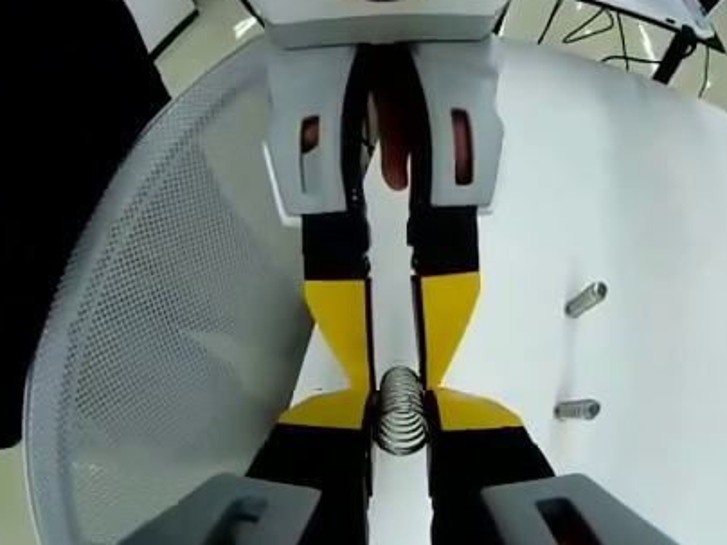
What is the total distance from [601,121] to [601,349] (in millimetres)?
285

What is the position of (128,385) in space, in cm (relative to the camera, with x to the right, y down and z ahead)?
(-17.1, 8.7, 23.2)

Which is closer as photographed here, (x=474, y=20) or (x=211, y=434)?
(x=474, y=20)

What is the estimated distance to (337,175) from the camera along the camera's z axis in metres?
0.12

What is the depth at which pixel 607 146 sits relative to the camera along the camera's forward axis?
1.184 feet

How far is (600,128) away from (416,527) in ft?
1.52

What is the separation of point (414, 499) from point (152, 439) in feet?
0.67

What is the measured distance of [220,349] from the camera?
1.023ft

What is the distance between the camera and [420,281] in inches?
4.93

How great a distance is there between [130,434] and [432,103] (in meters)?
0.28

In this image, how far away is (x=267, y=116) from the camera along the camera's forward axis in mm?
279

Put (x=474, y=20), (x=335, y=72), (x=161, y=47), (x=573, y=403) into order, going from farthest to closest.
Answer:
(x=161, y=47)
(x=573, y=403)
(x=335, y=72)
(x=474, y=20)

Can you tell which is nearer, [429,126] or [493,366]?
[429,126]

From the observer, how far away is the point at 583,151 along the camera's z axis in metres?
0.36

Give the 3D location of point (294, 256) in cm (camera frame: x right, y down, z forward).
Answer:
(-6.6, -1.5, 35.9)

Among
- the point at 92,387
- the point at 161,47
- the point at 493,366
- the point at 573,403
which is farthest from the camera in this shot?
the point at 161,47

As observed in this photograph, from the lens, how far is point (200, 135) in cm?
24.2

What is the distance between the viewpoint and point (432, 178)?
12.1cm

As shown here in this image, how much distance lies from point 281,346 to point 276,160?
0.936ft

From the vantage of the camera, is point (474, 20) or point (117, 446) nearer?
point (474, 20)

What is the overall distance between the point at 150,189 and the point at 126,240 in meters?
0.04

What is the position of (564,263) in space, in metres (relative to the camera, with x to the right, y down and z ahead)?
(0.184, -0.005, 0.317)

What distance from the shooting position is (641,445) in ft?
0.80
